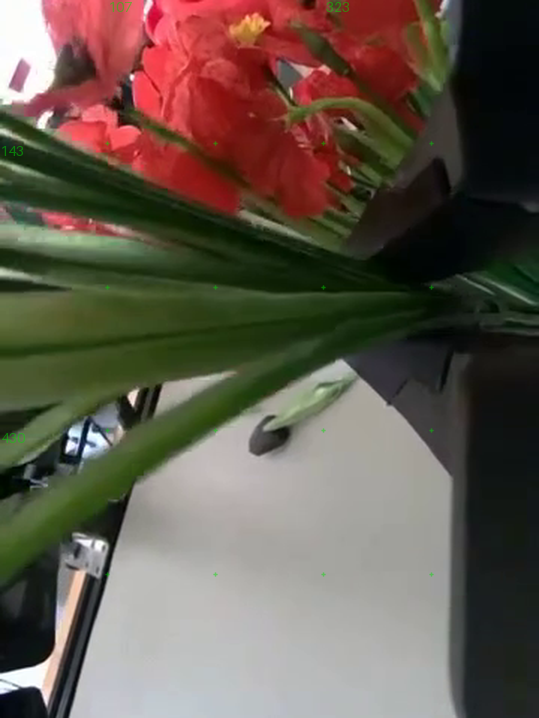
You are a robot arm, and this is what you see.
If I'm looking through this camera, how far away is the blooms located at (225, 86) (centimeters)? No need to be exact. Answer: roughly 12 centimetres
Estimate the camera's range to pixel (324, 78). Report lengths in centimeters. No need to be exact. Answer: roughly 13 centimetres
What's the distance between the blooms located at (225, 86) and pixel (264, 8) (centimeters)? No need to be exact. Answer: roughly 3 centimetres
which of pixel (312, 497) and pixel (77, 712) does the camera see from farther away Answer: pixel (77, 712)
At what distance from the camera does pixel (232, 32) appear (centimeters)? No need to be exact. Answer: roughly 13 centimetres
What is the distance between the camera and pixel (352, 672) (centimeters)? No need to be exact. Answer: roughly 35 centimetres
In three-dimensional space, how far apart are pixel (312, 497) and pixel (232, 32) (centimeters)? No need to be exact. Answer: roughly 39 centimetres
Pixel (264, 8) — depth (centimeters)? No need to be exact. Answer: roughly 13 centimetres
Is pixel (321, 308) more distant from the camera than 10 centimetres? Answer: no
